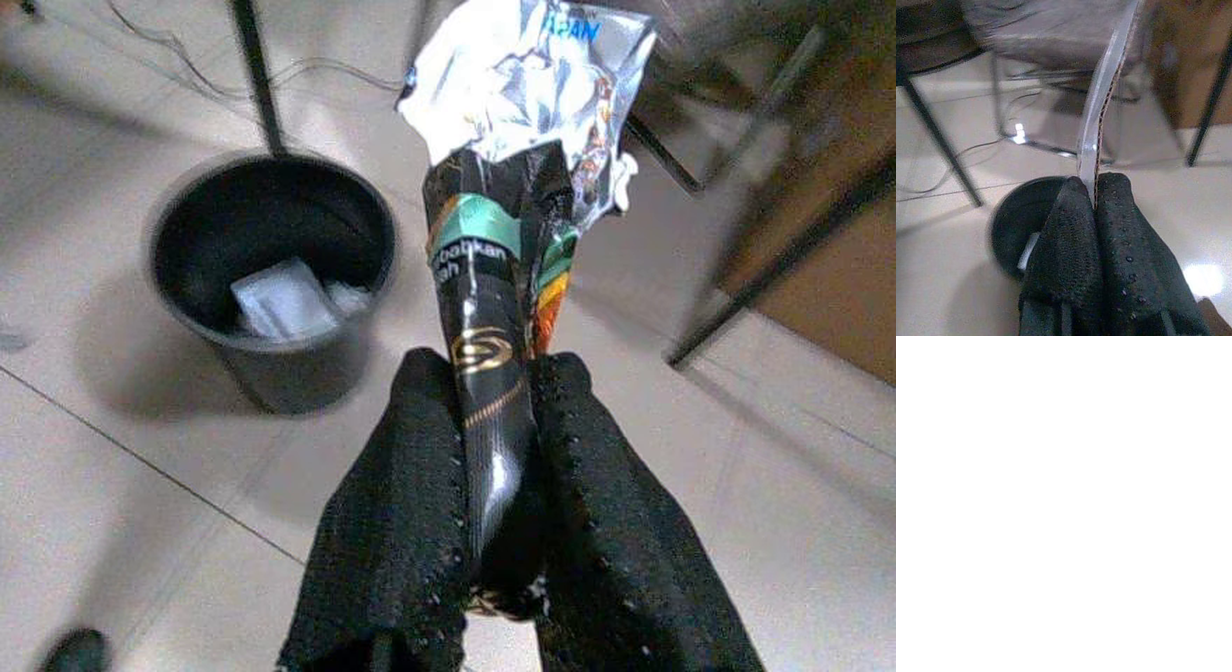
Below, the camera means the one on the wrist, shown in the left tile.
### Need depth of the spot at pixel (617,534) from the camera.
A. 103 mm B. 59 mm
B. 59 mm

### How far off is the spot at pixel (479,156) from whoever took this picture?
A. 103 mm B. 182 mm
A. 103 mm

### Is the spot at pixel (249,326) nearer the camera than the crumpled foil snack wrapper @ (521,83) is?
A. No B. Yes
A. No

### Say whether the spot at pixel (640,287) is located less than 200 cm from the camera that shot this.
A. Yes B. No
A. Yes

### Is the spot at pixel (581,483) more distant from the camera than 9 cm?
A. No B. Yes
A. No

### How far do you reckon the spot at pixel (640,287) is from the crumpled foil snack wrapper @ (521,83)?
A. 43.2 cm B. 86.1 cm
B. 86.1 cm

